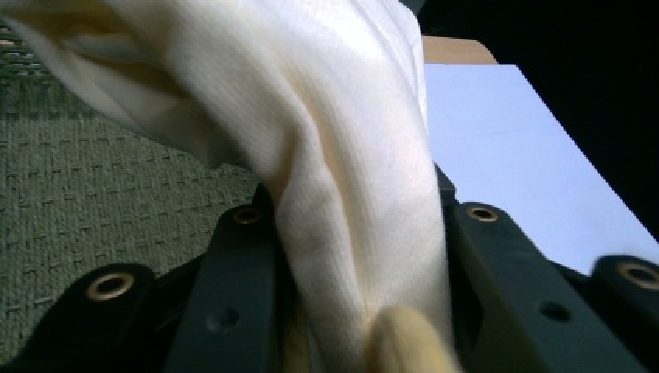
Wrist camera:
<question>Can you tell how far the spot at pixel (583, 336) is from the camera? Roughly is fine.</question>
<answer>48 mm.</answer>
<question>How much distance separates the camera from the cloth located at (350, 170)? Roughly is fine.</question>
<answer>66 mm.</answer>
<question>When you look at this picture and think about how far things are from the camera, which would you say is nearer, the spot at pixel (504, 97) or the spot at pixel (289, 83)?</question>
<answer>The spot at pixel (289, 83).</answer>
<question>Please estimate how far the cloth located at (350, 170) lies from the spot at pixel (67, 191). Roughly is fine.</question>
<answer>273 mm.</answer>
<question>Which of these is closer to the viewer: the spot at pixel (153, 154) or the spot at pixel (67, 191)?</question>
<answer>The spot at pixel (67, 191).</answer>
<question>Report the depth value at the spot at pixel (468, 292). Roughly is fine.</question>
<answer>71 mm.</answer>
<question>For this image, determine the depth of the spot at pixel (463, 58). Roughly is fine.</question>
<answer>635 mm.</answer>
